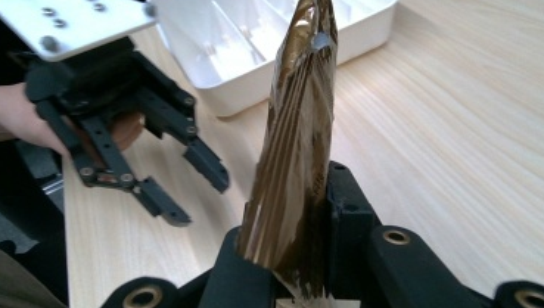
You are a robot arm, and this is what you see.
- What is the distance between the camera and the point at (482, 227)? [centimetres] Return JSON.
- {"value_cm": 21.8}
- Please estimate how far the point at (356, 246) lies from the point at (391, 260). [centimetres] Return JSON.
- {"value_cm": 1.2}
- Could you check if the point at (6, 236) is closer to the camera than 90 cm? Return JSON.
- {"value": false}
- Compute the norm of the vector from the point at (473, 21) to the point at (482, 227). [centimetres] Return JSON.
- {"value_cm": 25.2}
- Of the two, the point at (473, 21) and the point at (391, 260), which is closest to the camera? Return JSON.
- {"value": "point at (391, 260)"}
